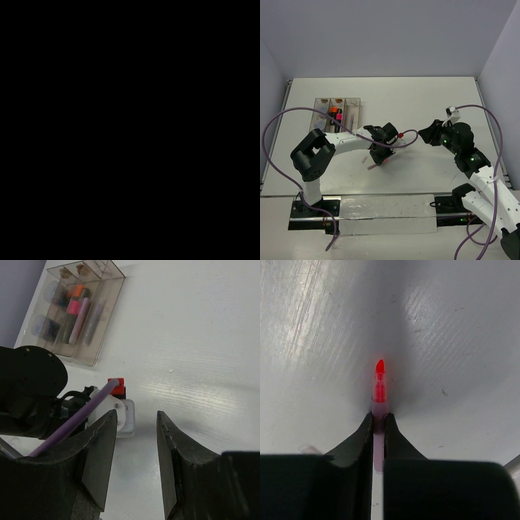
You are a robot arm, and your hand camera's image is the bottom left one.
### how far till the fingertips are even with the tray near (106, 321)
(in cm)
34.6cm.

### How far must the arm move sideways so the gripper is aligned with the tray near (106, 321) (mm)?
82mm to the left.

